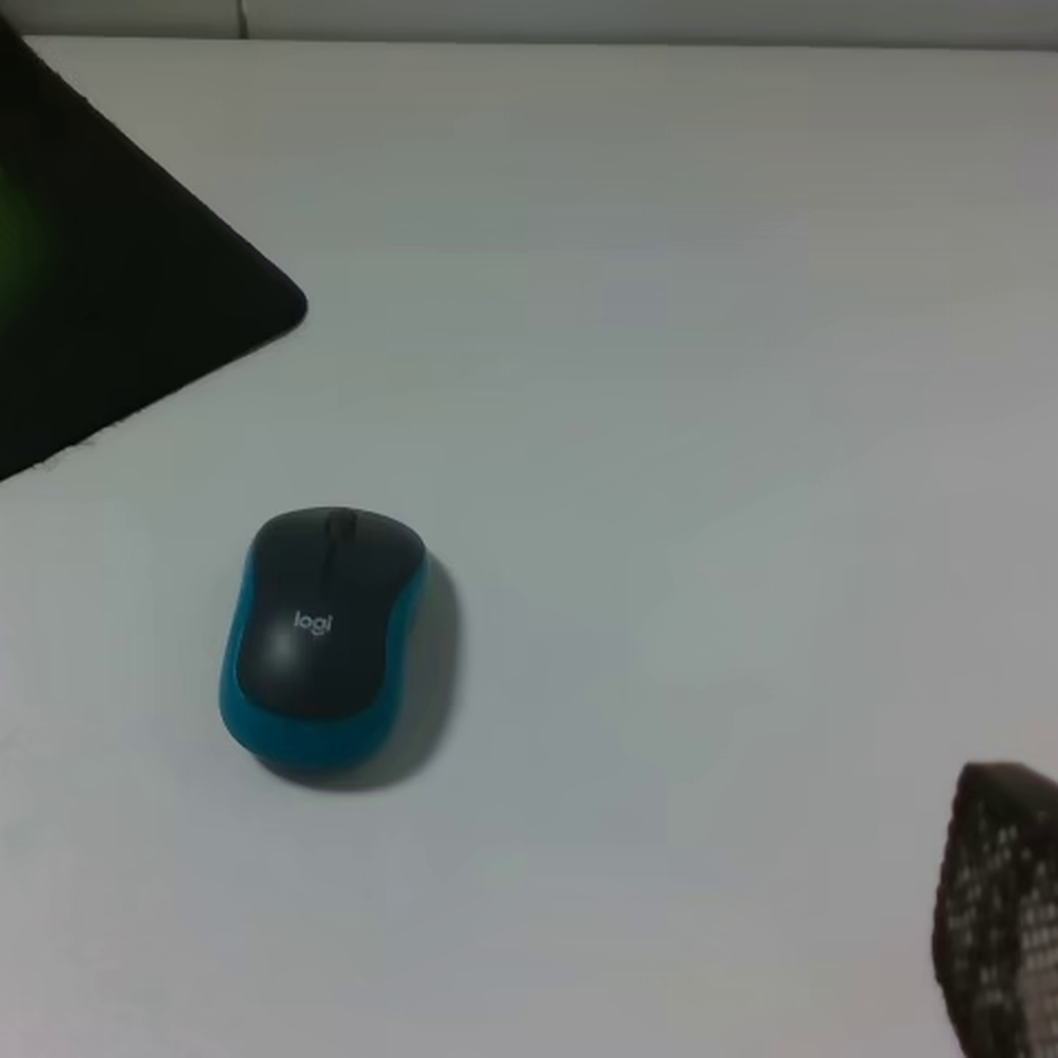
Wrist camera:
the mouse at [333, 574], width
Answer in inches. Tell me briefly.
Close to 2.0 inches.
